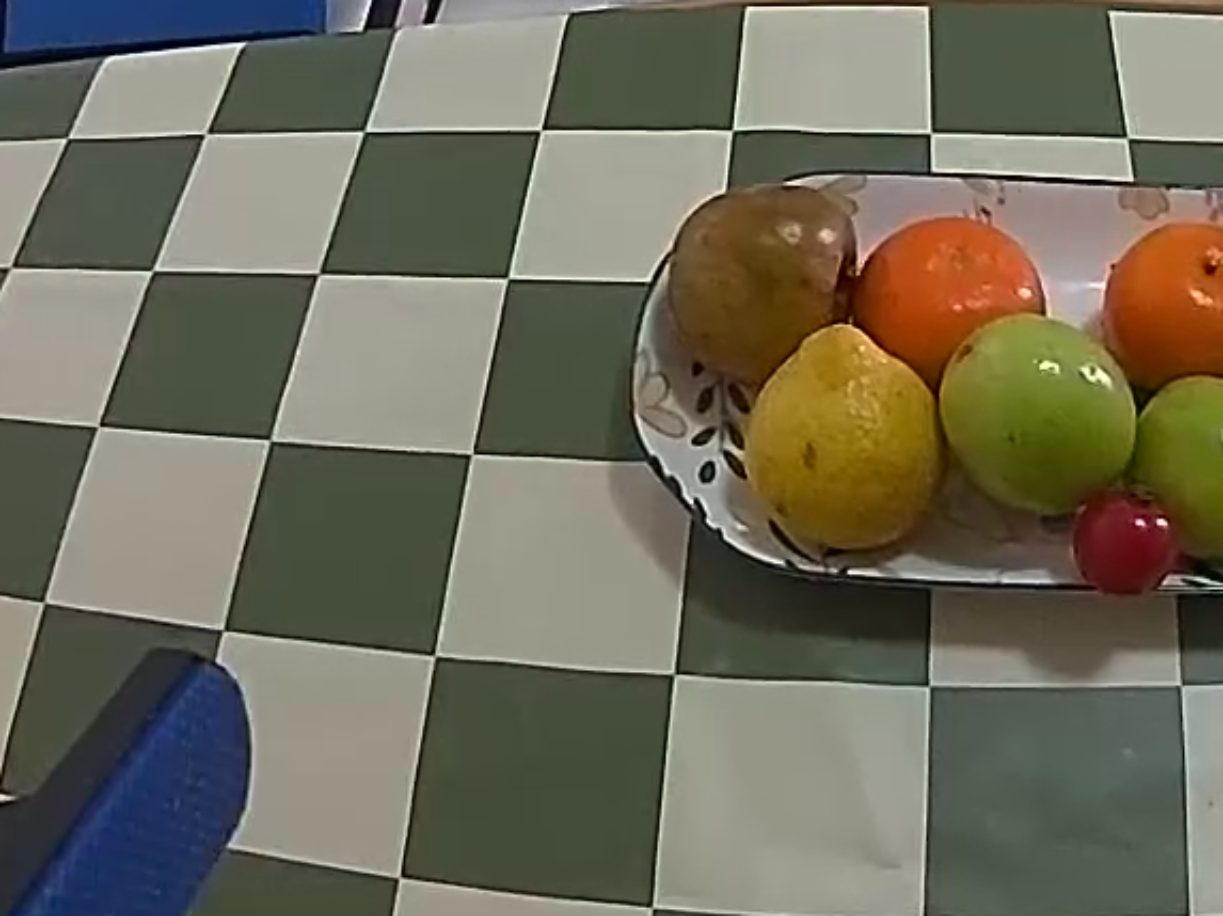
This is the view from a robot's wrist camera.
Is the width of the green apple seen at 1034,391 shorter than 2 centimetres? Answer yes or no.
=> no
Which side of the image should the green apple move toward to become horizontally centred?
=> left
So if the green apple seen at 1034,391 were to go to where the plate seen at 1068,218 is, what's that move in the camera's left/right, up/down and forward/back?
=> 3.3 centimetres right, 5.4 centimetres up, 10.3 centimetres forward
